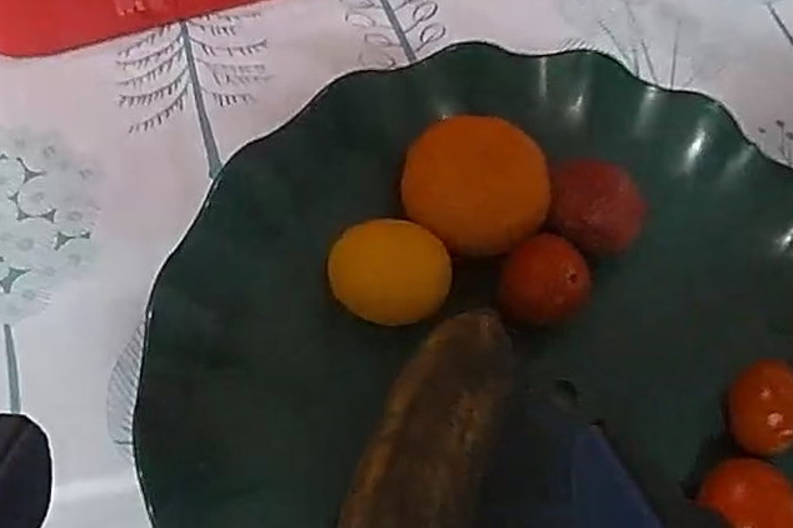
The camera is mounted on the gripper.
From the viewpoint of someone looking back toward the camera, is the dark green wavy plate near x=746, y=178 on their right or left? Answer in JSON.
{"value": "left"}

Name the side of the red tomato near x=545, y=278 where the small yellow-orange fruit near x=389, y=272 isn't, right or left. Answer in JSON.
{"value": "right"}

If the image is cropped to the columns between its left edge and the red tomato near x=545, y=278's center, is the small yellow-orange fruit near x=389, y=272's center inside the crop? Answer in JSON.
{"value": "yes"}

